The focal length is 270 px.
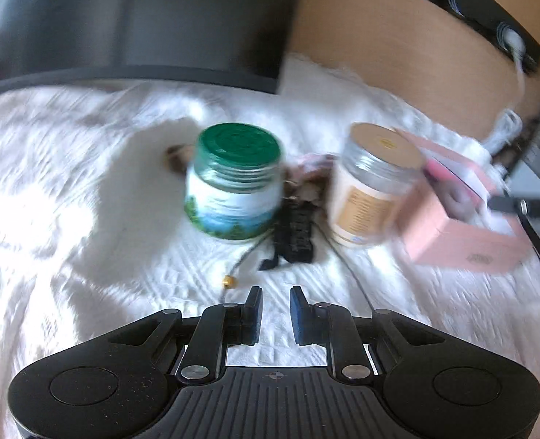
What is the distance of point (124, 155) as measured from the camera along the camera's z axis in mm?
233

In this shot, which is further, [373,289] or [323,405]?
[373,289]

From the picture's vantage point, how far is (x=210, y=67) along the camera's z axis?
0.28m

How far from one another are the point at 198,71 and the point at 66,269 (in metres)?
0.25

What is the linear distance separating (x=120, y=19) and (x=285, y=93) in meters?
0.26

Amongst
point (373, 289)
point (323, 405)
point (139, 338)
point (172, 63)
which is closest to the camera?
point (323, 405)

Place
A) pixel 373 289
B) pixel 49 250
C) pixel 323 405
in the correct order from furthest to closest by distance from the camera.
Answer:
pixel 373 289
pixel 49 250
pixel 323 405

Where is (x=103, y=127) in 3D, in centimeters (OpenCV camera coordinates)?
(-18.2, -10.1, 24.7)

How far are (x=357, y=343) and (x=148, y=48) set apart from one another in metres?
0.35

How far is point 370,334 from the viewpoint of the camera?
0.290 ft

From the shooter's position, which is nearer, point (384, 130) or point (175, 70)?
point (384, 130)

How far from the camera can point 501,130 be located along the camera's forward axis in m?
0.41

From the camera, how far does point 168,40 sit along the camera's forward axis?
25.2 centimetres

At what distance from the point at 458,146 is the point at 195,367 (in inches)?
24.74

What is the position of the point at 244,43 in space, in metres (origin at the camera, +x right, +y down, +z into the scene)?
(-0.029, -0.198, 0.260)

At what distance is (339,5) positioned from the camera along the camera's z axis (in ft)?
1.08

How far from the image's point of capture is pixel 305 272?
233mm

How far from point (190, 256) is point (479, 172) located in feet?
1.56

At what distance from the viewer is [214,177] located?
19.2 centimetres

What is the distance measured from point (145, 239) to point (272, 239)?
0.372 feet

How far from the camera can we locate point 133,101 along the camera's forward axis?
329 mm

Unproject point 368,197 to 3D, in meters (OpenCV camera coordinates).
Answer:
(0.083, -0.019, 0.221)
